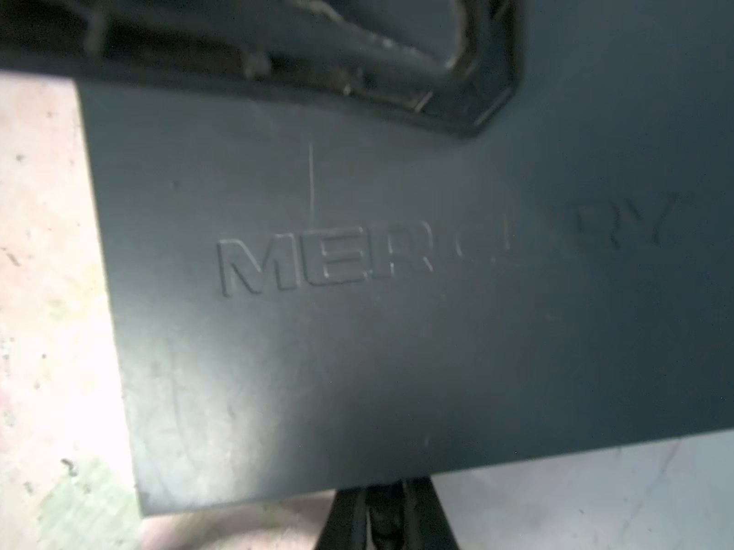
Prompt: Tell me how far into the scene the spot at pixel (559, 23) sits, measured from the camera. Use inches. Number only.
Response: 2.7

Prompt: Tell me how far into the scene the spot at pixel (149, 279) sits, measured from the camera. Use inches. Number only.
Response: 2.7

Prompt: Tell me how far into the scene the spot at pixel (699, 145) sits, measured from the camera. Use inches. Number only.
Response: 2.8

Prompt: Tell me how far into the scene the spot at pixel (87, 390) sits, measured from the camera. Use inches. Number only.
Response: 3.7

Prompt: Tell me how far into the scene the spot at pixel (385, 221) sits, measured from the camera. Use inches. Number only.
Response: 2.8

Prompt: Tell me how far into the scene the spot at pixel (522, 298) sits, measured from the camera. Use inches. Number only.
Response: 2.9

